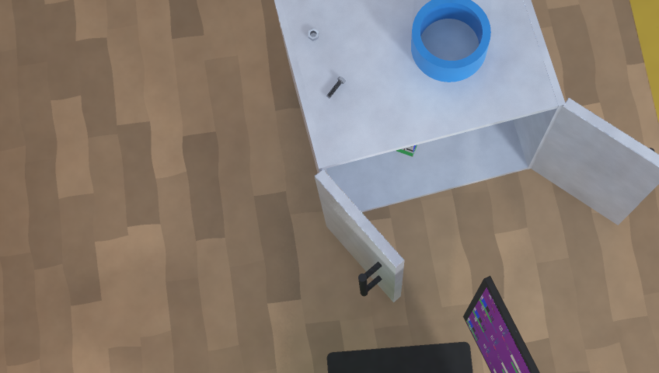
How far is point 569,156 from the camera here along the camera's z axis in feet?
4.760

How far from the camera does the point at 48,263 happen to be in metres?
1.598

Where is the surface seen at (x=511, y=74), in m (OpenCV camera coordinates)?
(0.228, -0.141, 1.328)

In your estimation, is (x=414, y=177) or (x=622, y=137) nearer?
(x=622, y=137)

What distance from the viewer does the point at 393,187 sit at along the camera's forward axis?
1.592 metres

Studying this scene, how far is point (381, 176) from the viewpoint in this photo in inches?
62.91

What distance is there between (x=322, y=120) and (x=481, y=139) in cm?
36.8

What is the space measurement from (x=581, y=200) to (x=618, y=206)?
0.273 ft

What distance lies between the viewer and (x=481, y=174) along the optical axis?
5.219 feet

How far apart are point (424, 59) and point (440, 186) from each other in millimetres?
340

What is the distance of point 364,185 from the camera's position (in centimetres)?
159.5

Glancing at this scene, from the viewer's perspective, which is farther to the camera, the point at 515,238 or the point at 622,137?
the point at 515,238

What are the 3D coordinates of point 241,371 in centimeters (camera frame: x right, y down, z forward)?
(-12.8, 27.0, 154.4)

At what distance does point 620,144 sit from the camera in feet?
4.282

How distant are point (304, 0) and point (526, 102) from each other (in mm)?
313

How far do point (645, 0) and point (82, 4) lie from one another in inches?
51.47

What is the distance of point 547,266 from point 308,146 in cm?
40.1

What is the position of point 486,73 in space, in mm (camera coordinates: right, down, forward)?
(197, -142, 1330)

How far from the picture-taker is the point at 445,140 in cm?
160.7

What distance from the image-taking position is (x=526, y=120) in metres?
1.517

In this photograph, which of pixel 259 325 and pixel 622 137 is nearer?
pixel 622 137
